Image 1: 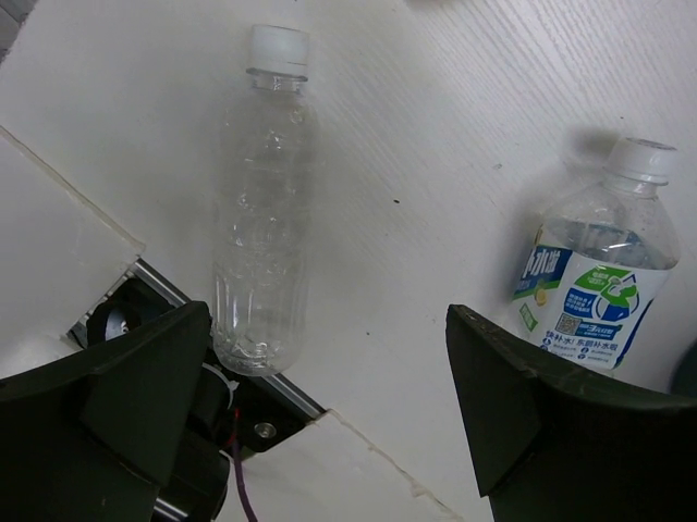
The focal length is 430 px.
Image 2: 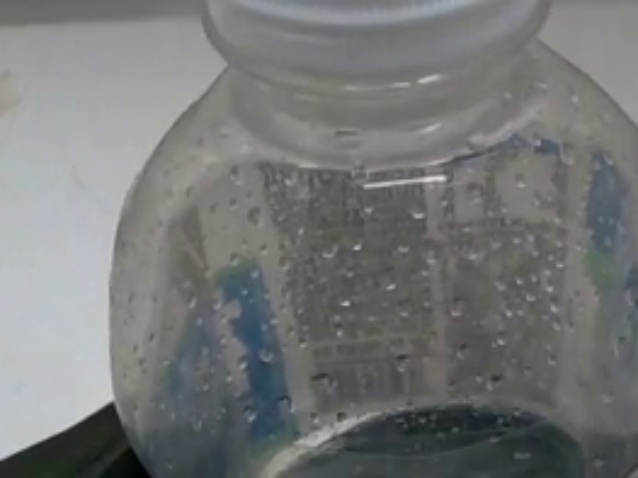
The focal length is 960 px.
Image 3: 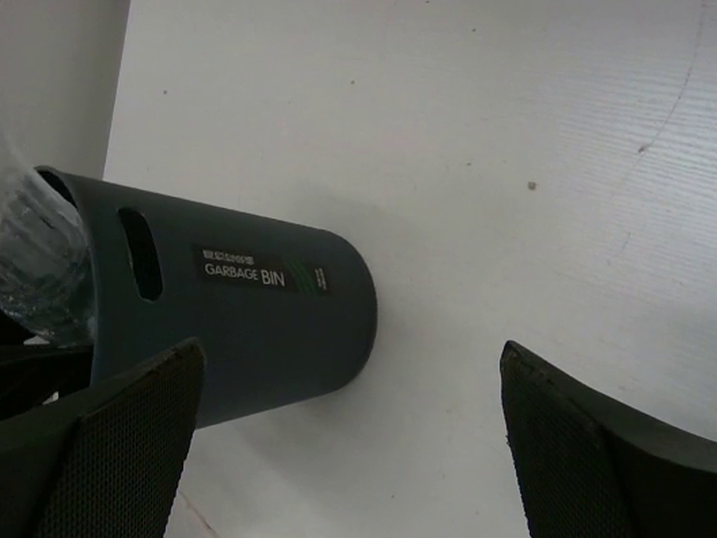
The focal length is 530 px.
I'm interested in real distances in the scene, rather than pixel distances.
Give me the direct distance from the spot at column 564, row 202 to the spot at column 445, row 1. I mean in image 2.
26 mm
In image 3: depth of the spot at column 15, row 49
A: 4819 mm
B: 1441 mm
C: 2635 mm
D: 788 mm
D
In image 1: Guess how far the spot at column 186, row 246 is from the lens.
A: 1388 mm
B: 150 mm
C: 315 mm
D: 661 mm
C
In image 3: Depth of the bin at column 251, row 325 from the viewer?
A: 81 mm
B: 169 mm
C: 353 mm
C
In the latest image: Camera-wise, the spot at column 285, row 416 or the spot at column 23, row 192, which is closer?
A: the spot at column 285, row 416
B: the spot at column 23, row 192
B
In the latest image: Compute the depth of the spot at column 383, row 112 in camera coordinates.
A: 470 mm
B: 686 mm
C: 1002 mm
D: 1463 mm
A
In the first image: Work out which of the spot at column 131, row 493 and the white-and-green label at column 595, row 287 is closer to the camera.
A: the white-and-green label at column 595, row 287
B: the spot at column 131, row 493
B
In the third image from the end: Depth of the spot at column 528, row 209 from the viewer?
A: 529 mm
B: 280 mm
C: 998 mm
B
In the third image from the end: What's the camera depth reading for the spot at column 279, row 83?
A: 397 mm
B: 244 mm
B
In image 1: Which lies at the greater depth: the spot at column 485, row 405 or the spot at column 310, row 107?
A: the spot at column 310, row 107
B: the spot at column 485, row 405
A
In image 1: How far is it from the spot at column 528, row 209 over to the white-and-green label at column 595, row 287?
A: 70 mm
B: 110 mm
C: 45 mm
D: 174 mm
A
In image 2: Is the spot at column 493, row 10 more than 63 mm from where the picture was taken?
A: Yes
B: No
A
